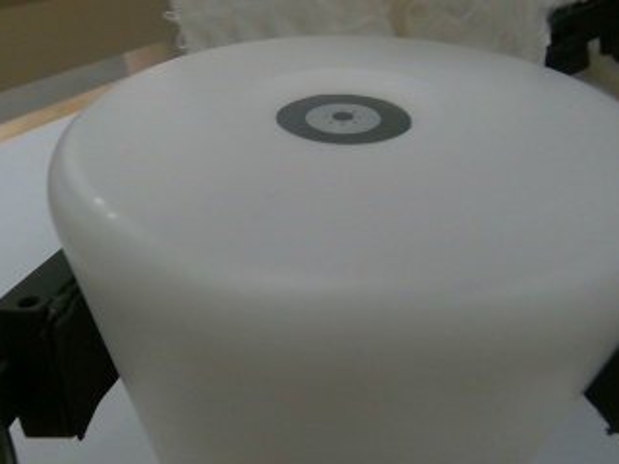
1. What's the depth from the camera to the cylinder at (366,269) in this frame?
around 49 mm
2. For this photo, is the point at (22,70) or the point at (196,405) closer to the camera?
the point at (196,405)
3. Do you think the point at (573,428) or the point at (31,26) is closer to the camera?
the point at (573,428)
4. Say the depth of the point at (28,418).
around 70 mm
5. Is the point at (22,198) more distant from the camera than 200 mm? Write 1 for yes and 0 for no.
1
